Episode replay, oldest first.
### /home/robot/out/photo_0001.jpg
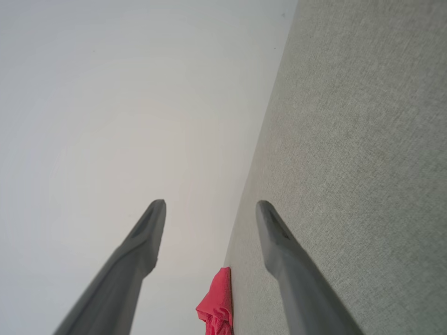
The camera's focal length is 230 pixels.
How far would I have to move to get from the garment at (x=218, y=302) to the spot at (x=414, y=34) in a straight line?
494 mm

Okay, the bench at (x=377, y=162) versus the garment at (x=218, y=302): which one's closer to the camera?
The bench

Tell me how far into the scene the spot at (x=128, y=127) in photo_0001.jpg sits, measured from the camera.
585 mm

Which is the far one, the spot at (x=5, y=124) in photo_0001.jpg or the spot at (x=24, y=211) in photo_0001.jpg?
The spot at (x=24, y=211) in photo_0001.jpg

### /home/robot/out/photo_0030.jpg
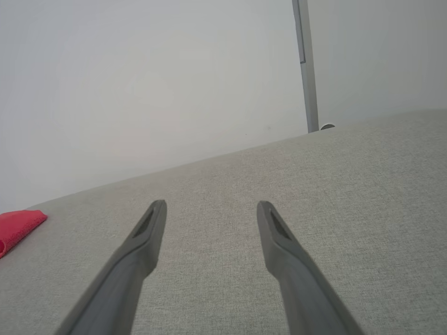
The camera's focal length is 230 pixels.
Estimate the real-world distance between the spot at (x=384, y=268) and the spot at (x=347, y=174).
130 mm

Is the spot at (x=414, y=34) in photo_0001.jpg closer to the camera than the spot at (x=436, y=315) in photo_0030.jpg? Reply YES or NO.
YES

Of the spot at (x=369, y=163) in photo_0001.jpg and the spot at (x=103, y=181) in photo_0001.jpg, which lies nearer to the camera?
The spot at (x=369, y=163) in photo_0001.jpg

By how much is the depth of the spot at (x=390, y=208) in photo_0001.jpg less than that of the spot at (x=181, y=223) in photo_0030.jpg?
156 mm

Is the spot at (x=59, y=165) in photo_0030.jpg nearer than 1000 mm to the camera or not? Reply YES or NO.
YES

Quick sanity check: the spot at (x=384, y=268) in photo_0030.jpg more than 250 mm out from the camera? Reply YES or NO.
NO

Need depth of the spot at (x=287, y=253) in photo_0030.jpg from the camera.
75 mm

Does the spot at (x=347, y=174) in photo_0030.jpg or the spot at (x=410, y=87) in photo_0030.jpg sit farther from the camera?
The spot at (x=410, y=87) in photo_0030.jpg

